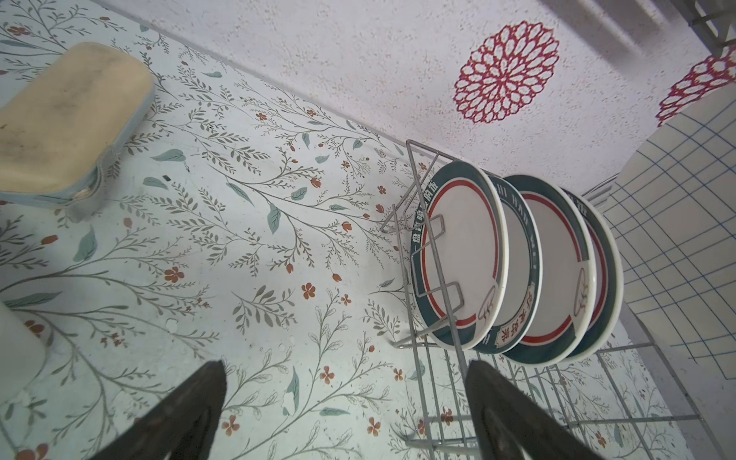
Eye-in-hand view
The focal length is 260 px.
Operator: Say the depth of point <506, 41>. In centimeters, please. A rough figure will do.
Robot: around 43 cm
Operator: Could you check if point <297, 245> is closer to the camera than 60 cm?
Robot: yes
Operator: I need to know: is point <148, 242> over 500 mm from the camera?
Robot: no
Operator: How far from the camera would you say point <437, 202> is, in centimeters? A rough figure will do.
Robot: around 31 cm
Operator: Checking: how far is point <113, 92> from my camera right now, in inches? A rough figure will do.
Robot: around 10 in
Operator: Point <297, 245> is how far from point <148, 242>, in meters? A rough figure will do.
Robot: around 0.14 m
